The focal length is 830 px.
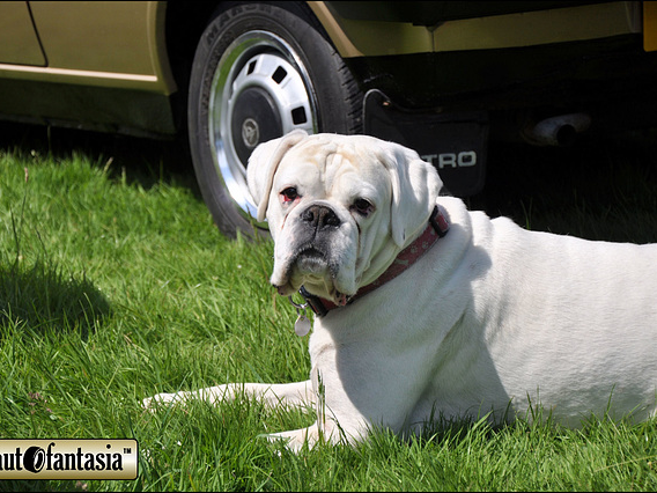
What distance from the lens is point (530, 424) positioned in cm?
252

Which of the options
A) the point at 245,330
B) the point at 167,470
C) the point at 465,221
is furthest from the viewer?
the point at 245,330

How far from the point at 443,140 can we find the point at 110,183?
2.32 m

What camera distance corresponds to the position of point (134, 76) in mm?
4357

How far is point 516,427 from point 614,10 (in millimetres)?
1634

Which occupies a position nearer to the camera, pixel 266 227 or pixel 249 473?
pixel 249 473

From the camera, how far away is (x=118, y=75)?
443 centimetres

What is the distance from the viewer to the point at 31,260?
3887 mm

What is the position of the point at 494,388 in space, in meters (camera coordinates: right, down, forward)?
(0.51, 0.43, 2.56)

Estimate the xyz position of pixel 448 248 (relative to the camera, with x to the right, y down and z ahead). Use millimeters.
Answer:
(376, 5, 2623)

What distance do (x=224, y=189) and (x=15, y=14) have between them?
5.57ft

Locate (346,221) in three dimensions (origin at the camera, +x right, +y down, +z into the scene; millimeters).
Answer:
(52, -72, 2403)

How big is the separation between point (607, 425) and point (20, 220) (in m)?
3.20

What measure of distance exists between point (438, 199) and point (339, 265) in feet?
2.03

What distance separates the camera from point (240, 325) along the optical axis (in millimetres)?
3266

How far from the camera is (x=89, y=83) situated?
182 inches

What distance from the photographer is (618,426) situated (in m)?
2.47

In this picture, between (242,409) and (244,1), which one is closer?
(242,409)

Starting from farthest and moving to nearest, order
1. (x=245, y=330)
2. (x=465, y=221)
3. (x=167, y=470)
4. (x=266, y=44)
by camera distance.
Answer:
(x=266, y=44), (x=245, y=330), (x=465, y=221), (x=167, y=470)

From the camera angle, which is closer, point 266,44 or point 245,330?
point 245,330

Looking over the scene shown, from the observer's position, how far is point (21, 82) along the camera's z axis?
501cm

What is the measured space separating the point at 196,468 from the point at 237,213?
1.95 meters

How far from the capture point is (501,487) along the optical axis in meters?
2.20
